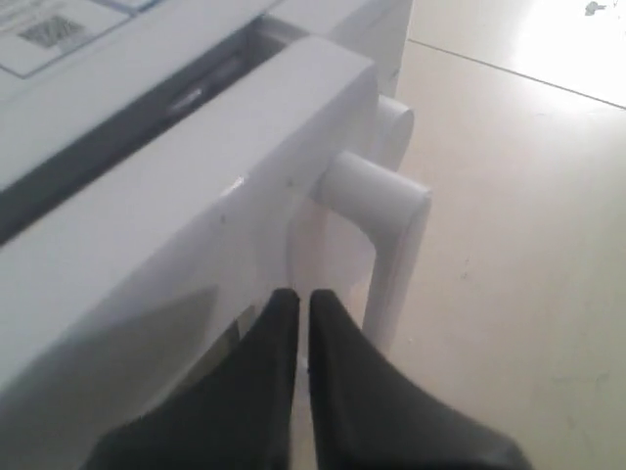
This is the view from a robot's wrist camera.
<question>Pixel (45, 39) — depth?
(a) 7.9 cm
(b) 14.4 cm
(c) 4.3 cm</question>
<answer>b</answer>
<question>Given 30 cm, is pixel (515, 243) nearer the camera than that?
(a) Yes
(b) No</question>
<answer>b</answer>
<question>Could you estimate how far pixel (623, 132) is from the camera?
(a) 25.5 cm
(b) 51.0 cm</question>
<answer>b</answer>
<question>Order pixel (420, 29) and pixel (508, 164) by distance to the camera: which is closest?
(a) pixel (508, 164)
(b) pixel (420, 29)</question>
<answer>a</answer>
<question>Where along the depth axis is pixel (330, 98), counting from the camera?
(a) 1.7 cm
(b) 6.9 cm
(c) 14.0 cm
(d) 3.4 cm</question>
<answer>c</answer>
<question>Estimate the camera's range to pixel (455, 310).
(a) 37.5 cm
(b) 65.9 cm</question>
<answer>a</answer>
